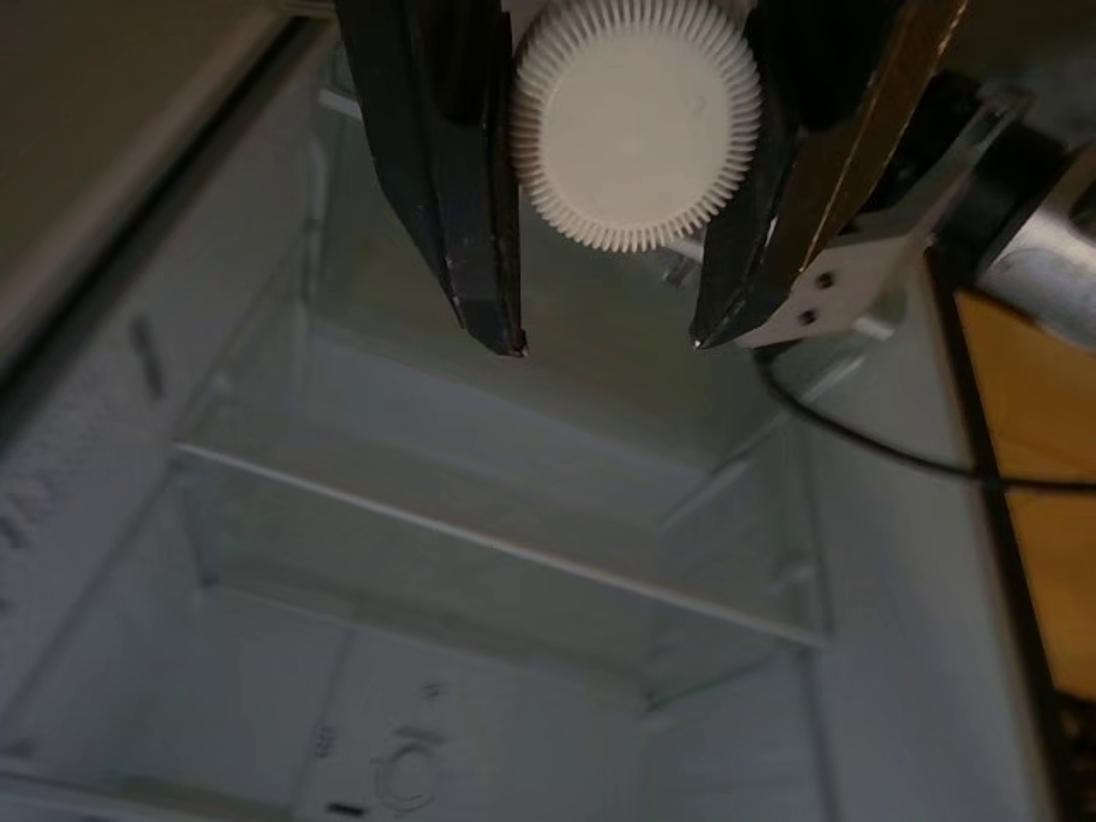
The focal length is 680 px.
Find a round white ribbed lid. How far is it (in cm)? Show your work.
Location: (637, 95)
Edges: (511, 125), (757, 125)
Size in pixels = 757 - 511 = 246 px
True size: about 2.8 cm
Depth = focal length * true size / size in pixels = 680 * 2.8 / 246 = 7.7 cm
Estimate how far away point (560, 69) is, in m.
0.073
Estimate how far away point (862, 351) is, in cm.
53.2
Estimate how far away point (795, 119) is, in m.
0.069
